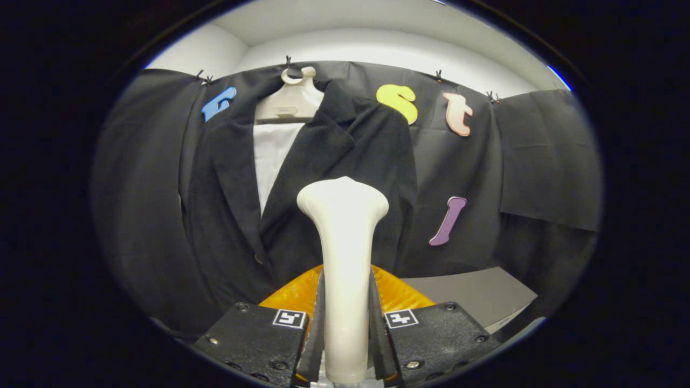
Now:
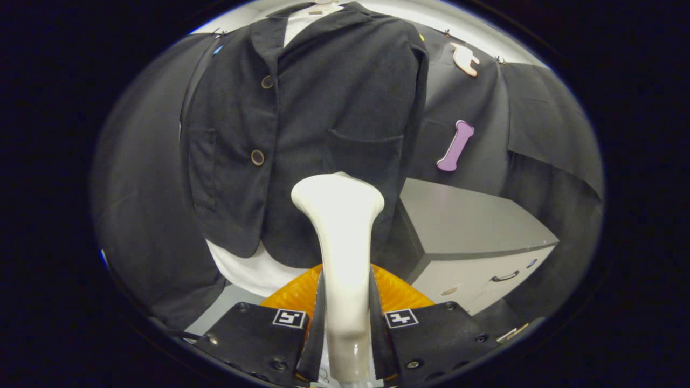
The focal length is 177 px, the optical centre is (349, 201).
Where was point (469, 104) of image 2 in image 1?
[461, 171]
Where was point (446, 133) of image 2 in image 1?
[438, 214]
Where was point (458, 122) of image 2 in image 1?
[450, 199]
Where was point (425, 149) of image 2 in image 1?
[418, 232]
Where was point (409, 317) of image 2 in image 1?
on the gripper
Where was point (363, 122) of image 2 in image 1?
hidden
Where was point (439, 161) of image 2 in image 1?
[431, 240]
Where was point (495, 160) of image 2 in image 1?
[488, 224]
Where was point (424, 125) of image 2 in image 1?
[415, 211]
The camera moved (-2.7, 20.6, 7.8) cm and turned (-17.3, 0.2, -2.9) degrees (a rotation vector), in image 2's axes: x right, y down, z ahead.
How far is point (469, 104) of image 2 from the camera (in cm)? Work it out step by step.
In image 1: (461, 171)
Lens distortion: too large to triangulate
Depth by eye ~ 55.9 cm
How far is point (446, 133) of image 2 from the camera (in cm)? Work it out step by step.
In image 1: (438, 214)
Lens distortion: too large to triangulate
Depth by eye ~ 64.2 cm
